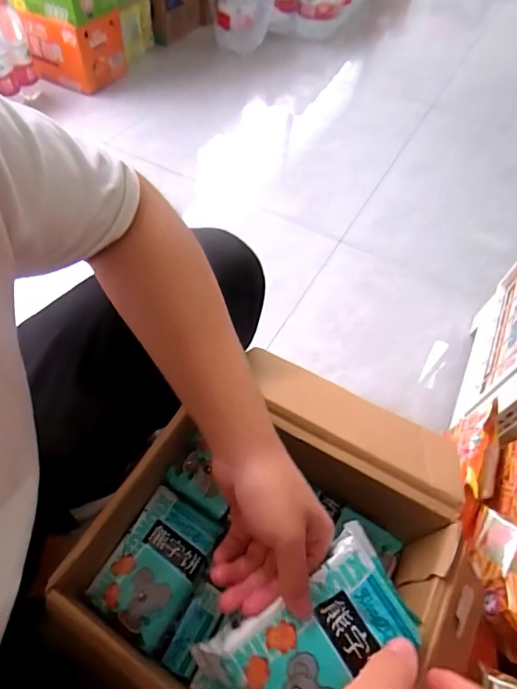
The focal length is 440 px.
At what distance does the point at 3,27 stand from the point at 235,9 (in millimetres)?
734

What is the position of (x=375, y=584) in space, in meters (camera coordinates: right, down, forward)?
(0.084, 0.177, 0.365)

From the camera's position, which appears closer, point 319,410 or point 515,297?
point 319,410

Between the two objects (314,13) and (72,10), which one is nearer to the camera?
(72,10)

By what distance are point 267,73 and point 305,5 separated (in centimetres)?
33.8

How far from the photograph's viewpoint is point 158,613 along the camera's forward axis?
1.486 ft

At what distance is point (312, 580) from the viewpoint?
13.94 inches

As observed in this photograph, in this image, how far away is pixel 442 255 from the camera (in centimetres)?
114.1

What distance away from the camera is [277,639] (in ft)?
1.104

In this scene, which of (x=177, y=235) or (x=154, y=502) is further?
(x=154, y=502)

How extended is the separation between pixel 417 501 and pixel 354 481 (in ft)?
0.187

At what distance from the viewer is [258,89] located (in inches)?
76.88

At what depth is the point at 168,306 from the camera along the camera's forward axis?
0.386 metres

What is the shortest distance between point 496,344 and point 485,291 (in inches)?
13.48

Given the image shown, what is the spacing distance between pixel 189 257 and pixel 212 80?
1.846m

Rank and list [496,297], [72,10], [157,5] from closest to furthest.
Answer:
[496,297] → [72,10] → [157,5]

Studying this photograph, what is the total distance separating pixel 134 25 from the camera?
143.2cm

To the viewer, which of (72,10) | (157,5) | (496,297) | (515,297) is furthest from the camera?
(157,5)

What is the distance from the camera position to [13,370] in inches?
11.93

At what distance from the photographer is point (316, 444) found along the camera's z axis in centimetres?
46.4

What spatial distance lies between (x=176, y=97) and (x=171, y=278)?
196.9 cm

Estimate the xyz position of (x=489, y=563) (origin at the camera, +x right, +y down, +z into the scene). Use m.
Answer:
(0.228, 0.219, 0.510)

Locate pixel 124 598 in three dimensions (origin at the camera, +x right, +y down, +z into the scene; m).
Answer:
(-0.138, 0.253, 0.456)
